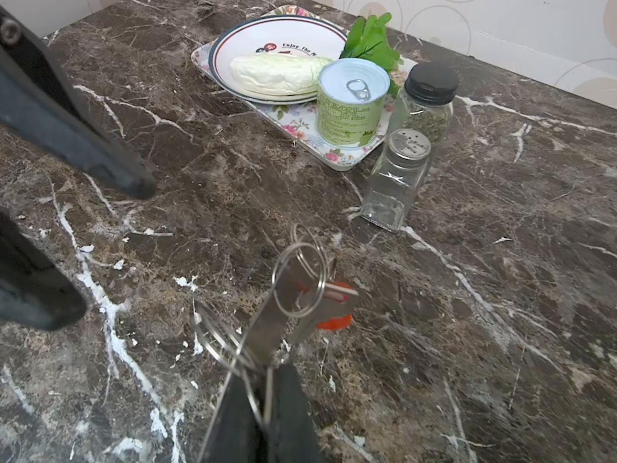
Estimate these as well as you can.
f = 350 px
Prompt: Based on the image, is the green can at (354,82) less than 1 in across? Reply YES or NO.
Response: NO

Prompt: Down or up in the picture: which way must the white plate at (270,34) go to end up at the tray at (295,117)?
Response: Down

